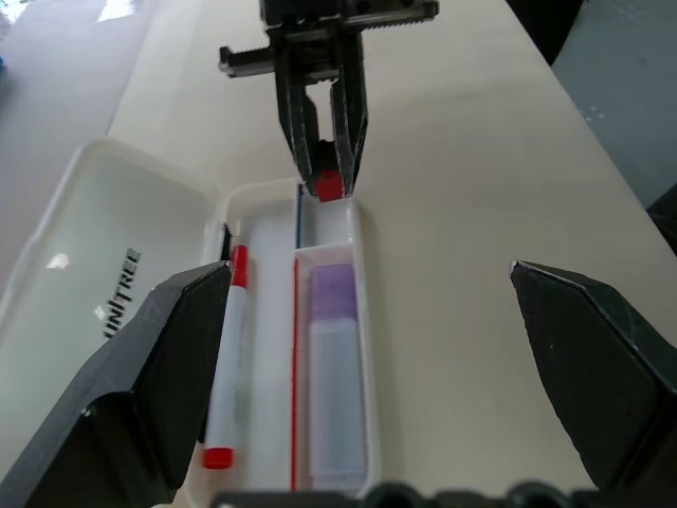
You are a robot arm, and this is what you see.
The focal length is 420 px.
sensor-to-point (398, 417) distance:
20 centimeters.
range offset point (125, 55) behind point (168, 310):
41 centimeters.
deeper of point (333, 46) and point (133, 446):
Point (333, 46).
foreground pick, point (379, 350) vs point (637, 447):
Point (637, 447).
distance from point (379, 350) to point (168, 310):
16 centimeters.
